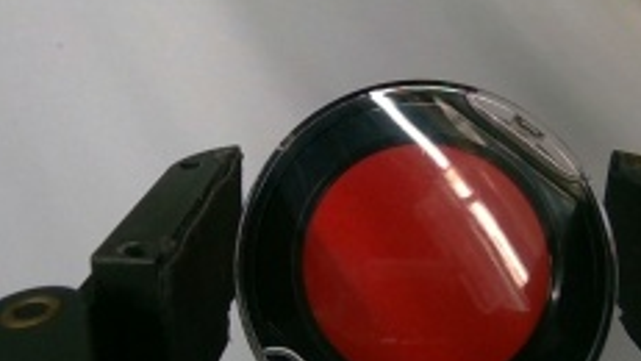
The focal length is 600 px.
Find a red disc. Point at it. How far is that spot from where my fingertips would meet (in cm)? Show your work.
Where the fingertips would meet: at (409, 190), depth: about 11.2 cm
Red disc: at (425, 262), depth: about 8.0 cm
Ahead = object depth - fingertip depth = 8.0 - 11.2 = -3.2 cm
Right of the fingertips: about 0.0 cm
Down from the fingertips: about 0.7 cm
Total distance = sqrt(ahead^2 + right^2 + down^2) = sqrt((-3.2)^2 + 0.0^2 + 0.7^2) = 3.3 cm
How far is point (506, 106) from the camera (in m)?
0.09
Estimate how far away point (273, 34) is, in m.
0.21
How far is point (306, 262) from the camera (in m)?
0.08
